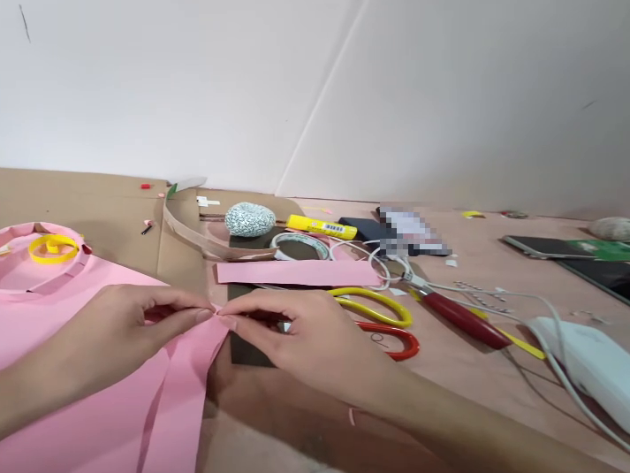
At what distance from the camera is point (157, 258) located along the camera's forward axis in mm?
321

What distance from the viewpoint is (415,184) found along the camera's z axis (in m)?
0.809

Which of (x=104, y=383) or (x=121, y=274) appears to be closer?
(x=104, y=383)

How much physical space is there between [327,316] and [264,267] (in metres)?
0.182

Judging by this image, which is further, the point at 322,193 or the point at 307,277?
the point at 322,193

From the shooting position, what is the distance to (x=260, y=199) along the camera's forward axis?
575mm

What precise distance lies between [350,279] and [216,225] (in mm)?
224

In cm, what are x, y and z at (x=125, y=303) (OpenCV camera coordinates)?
(-12.4, 6.2, 16.1)

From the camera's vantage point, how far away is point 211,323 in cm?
23.3

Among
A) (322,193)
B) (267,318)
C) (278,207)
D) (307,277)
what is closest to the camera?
(267,318)

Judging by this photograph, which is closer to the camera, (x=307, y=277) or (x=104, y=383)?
(x=104, y=383)

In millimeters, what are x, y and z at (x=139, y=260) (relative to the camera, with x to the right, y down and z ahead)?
(-213, 42, 304)

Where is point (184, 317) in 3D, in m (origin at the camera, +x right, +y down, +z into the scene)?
(-0.099, 0.086, 0.202)

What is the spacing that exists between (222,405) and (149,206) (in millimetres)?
367

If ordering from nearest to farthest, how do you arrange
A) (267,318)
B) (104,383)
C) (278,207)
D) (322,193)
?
(104,383), (267,318), (278,207), (322,193)

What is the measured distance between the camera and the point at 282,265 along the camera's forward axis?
0.393 m

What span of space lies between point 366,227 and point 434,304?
0.635 ft

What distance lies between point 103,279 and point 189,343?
141mm

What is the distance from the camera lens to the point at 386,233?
559 millimetres

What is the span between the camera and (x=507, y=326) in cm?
48.6

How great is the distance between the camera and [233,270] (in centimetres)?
35.4

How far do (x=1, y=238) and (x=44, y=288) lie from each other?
10.2cm

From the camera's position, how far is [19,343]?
0.164m
